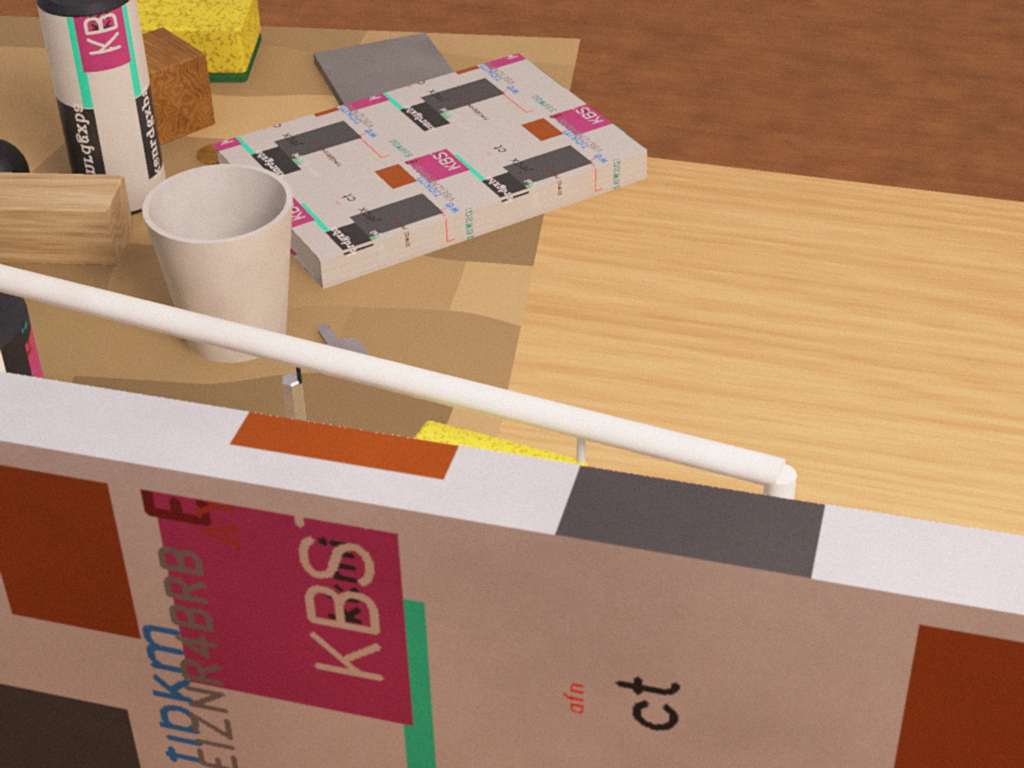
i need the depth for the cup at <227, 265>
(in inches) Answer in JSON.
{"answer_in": 33.5}
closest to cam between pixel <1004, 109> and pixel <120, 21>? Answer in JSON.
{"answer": "pixel <120, 21>"}
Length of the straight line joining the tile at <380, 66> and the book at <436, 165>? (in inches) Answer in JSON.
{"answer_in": 6.1}
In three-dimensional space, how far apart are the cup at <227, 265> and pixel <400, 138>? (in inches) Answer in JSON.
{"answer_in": 8.7}
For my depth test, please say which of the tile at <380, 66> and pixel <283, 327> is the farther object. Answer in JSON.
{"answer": "tile at <380, 66>"}
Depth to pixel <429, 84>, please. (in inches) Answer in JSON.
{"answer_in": 43.0}
